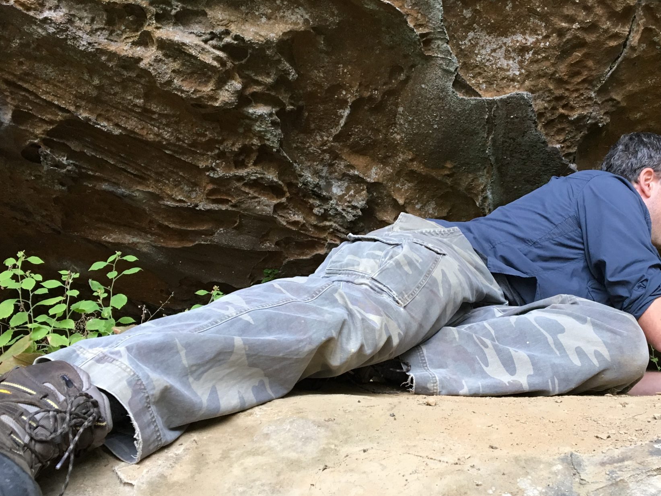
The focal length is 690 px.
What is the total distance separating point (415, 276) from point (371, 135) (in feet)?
3.44

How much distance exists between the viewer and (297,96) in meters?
2.95

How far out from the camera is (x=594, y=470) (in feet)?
4.76

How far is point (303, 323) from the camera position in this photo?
6.12 feet

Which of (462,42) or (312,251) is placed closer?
(462,42)

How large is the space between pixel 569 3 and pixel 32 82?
7.14 ft

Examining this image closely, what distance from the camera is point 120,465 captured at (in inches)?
63.6

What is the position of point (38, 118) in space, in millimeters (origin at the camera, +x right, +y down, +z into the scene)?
(-1220, -540, 3038)

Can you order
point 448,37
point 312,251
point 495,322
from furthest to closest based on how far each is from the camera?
point 312,251
point 448,37
point 495,322

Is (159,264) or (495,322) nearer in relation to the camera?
(495,322)

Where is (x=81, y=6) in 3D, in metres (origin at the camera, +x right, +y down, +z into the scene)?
(-0.92, -0.90, 2.70)

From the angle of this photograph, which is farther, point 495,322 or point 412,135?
point 412,135

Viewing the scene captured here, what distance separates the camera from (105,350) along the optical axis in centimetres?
166

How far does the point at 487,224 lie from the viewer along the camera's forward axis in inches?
103

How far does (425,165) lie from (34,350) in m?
1.77

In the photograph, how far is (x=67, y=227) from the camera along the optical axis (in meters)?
3.55

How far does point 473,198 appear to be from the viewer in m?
3.17

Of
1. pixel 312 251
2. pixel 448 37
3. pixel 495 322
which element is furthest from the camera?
pixel 312 251

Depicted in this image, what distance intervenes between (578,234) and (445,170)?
0.81 meters

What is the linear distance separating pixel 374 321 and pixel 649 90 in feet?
5.83

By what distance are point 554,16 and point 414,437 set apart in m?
1.88

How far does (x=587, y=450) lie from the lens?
5.06ft

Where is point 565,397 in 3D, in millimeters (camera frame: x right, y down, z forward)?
(690, 441, 1982)
